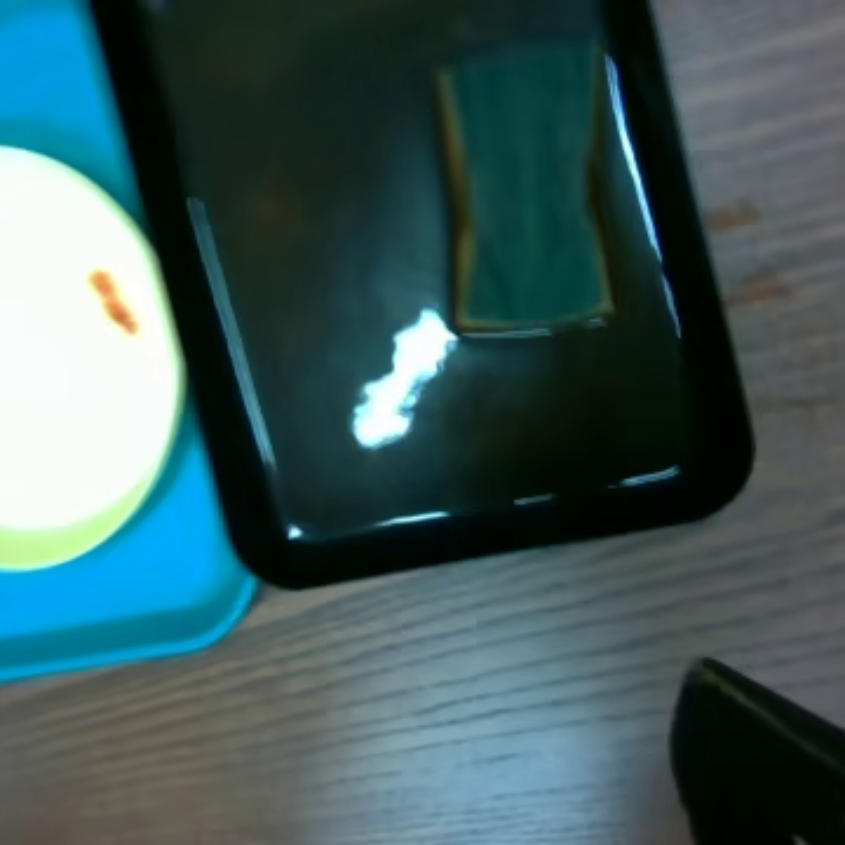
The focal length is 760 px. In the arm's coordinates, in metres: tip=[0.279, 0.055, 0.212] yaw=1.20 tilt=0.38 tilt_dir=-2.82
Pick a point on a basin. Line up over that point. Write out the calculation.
Basin: at (679, 458)
Going straight down, the gripper lands at: (458, 436)
Error right in the picture: about 0.081 m
Error up in the picture: about -0.004 m
Picture right, in the arm's axes = (cos(yaw), sin(yaw)) = (cos(1.20), sin(1.20)) = (0.362, 0.932)
Picture up, in the arm's axes = (-sin(yaw), cos(yaw)) = (-0.932, 0.362)
Move = error right * picture right + error up * picture up = 0.081 * (0.362, 0.932) + (-0.004) * (-0.932, 0.362) = (0.033, 0.074) m
New position = tip + move = (0.279, 0.055) + (0.033, 0.074) = (0.312, 0.129) m
Length of the move = sqrt(0.033^2 + 0.074^2) = 0.081 m
Lined up to begin with (within 0.02 m)? 0.081 >= 0.02, so no
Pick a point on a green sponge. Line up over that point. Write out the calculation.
Green sponge: at (526, 188)
Going straight down, the gripper lands at: (458, 436)
Error right in the picture: about 0.022 m
Error up in the picture: about 0.091 m
Picture right, in the arm's axes = (cos(yaw), sin(yaw)) = (cos(1.20), sin(1.20)) = (0.362, 0.932)
Picture up, in the arm's axes = (-sin(yaw), cos(yaw)) = (-0.932, 0.362)
Move = error right * picture right + error up * picture up = 0.022 * (0.362, 0.932) + 0.091 * (-0.932, 0.362) = (-0.077, 0.053) m
New position = tip + move = (0.279, 0.055) + (-0.077, 0.053) = (0.202, 0.108) m
Length of the move = sqrt((-0.077)^2 + 0.053^2) = 0.093 m
Lined up to begin with (within 0.02 m)? 0.093 >= 0.02, so no
